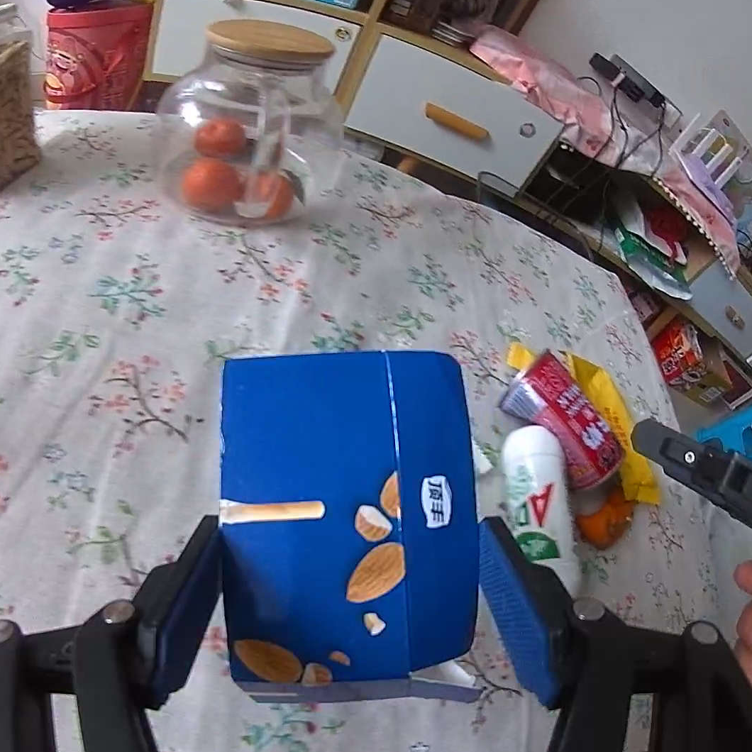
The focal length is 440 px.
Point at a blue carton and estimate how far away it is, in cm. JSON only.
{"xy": [349, 501], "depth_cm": 10.6}
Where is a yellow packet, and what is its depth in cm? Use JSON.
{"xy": [636, 475], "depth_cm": 26.6}
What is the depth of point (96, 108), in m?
0.621
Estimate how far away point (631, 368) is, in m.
0.370
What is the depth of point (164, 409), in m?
0.194
